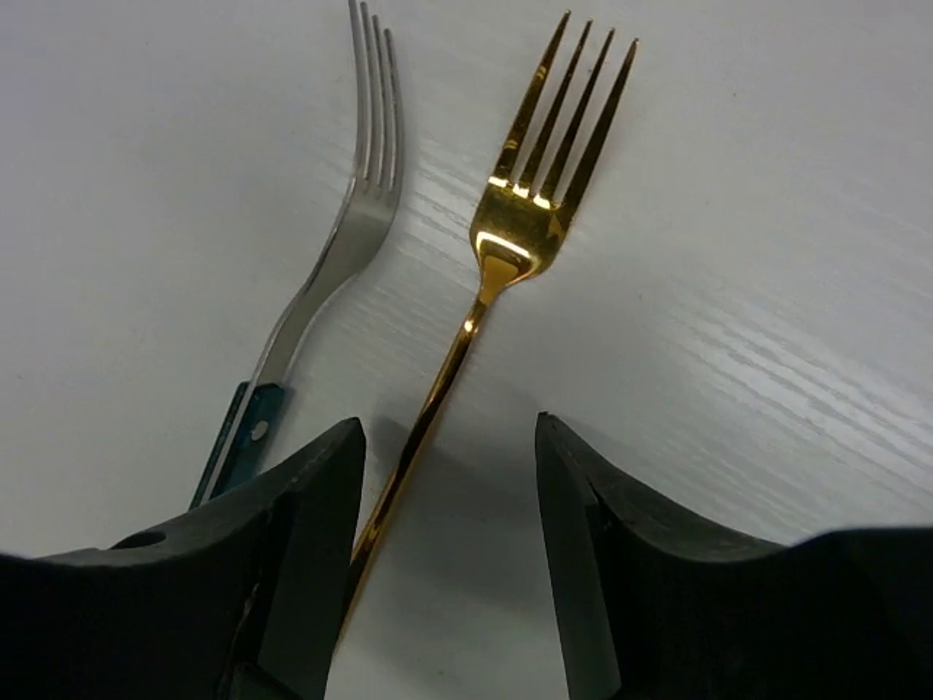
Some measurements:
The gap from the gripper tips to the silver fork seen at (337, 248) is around 5.3 cm.
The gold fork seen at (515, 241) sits 5.0 cm from the gripper's fingertips.
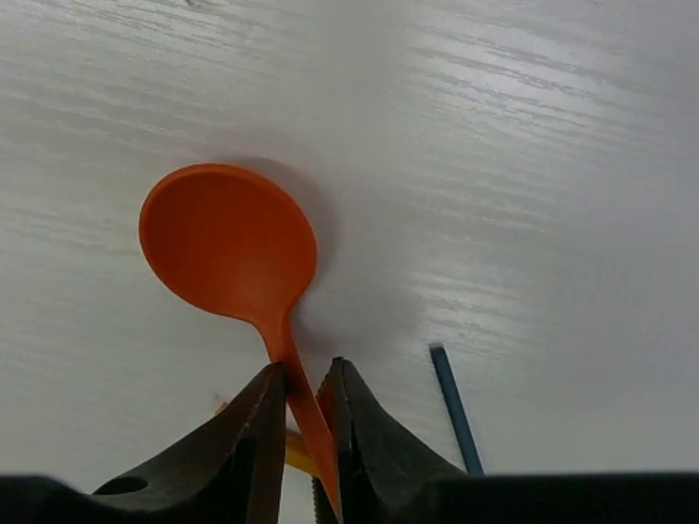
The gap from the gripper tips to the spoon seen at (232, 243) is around 3.8 cm.
